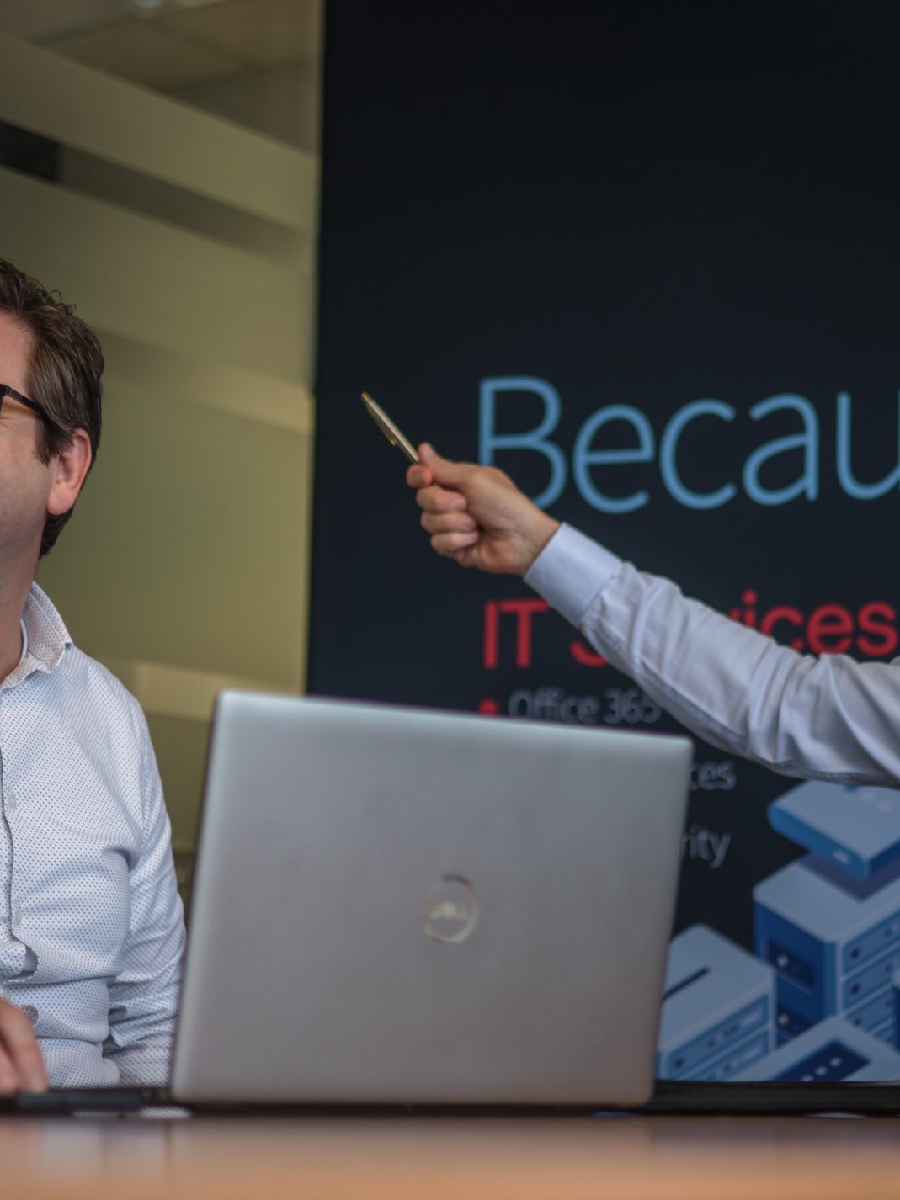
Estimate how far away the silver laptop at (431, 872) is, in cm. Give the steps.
Endpoints: (193, 898), (675, 898)
Actual size: about 32.3 cm
Size in the image = 675 - 193 = 482 px
Focal length: about 1870 px
Distance from the camera = focal length * actual size / size in the image = 1870 * 32.3 / 482 = 125.3 cm
